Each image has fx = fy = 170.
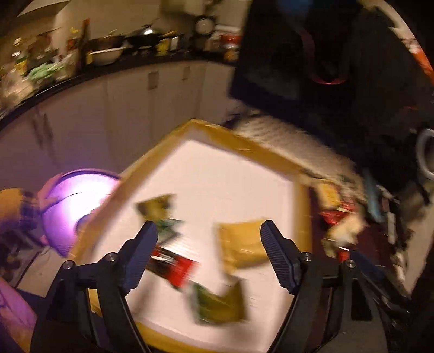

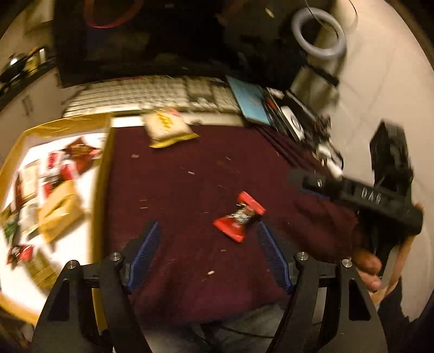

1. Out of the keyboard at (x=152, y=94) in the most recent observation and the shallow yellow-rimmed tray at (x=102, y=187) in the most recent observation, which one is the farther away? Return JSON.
{"answer": "keyboard"}
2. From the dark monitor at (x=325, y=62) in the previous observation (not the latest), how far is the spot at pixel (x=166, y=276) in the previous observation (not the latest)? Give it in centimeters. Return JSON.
{"answer_cm": 48.4}
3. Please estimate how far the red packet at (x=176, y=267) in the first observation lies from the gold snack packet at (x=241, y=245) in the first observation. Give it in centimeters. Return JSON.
{"answer_cm": 7.3}
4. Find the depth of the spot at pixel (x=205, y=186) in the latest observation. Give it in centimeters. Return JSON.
{"answer_cm": 23.2}
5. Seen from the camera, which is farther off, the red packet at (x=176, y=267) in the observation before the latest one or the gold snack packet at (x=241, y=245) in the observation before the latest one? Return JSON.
{"answer": "gold snack packet"}
